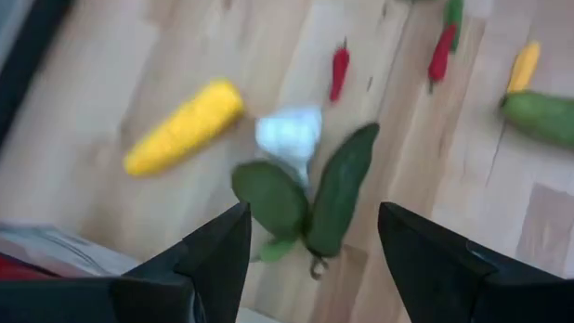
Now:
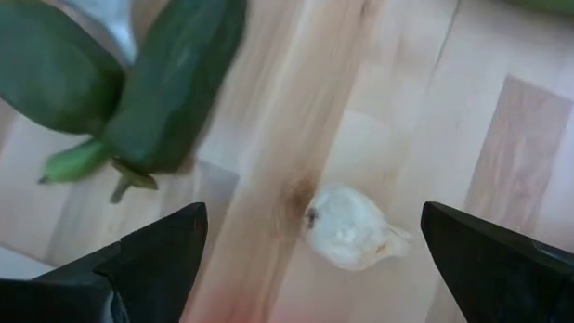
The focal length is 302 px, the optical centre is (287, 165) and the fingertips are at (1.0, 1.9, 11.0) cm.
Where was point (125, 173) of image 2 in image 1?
[314, 256]
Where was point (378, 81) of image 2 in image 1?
[452, 189]
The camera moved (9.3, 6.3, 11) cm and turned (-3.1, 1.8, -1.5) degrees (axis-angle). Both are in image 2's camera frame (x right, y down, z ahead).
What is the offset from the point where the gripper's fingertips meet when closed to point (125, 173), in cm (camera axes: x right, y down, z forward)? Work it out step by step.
Match in image 1: (314, 256)
Lens distortion: small
With the camera's turn undone = (314, 256) rotated by (3.1, -1.8, 1.5) degrees = (302, 239)
Shift in x = 302 - 125 = 177 px
Pixels from centre = 302 - 287 = 15 px
Depth = (focal length · move right - pixels from centre · move ahead) / shift = (302 · 9.3 - 15 · 11) / 177 = (2808.6 - 165) / 177 = 2643.6 / 177 = 14.9 cm
Right of the camera = (x - centre x) · depth / focal length = (125 - 287) · 14.9 / 302 = -8.0 cm
Down from the camera = (y - centre y) · depth / focal length = (173 - 165) · 14.9 / 302 = 0.4 cm
From the fingertips = (right, down, depth) - fingertips = (-8.0, 0.4, 14.9) - (1.0, 1.9, 11.0) = (-9.0, -1.5, 3.9) cm
Between the fingers? no
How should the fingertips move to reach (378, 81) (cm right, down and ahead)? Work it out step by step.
Match in image 1: (452, 189)
Lens distortion: small
With the camera's turn undone = (452, 189) rotated by (3.1, -1.8, 1.5) degrees = (439, 176)
Shift in y = 176 - 81 = 95 px
Pixels from centre = 176 - 165 = 11 px
Depth = (focal length · move down - pixels from centre · move ahead) / shift = (302 · 6.3 - 11 · 11) / 95 = (1902.6 - 121) / 95 = 1781.6 / 95 = 18.8 cm
Right of the camera = (x - centre x) · depth / focal length = (378 - 287) · 18.8 / 302 = 5.7 cm
Down from the camera = (y - centre y) · depth / focal length = (81 - 165) · 18.8 / 302 = -5.2 cm
From the fingertips = (right, down, depth) - fingertips = (5.7, -5.2, 18.8) - (1.0, 1.9, 11.0) = (4.7, -7.1, 7.8) cm
Between the fingers? no
